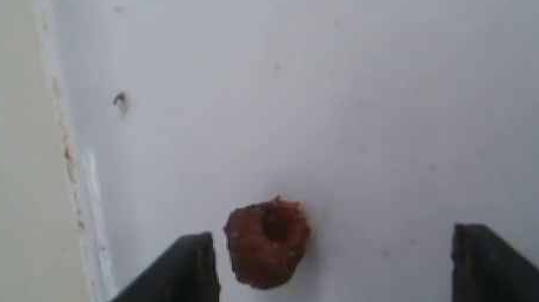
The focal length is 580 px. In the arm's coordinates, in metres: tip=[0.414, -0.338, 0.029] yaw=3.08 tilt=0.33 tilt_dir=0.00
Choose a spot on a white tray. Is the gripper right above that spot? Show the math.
White tray: at (443, 74)
Spot straight below the gripper: (380, 180)
Offset right in the image ≈ 0.014 m
Offset up in the image ≈ 0.032 m
Image right, in the arm's axes = (cos(yaw), sin(yaw)) = (cos(3.08), sin(3.08)) = (-0.998, 0.062)
Image up, in the arm's axes = (-sin(yaw), cos(yaw)) = (-0.062, -0.998)
Move = offset right × image right + offset up × image up = 0.014 × (-0.998, 0.062) + 0.032 × (-0.062, -0.998) = (-0.016, -0.031) m
Target = tip + move = (0.414, -0.338) + (-0.016, -0.031) = (0.398, -0.369) m
Distance to move = √((-0.016)² + (-0.031)²) = 0.035 m
Lined up (within 0.02 m)? 0.035 ≥ 0.02, so no
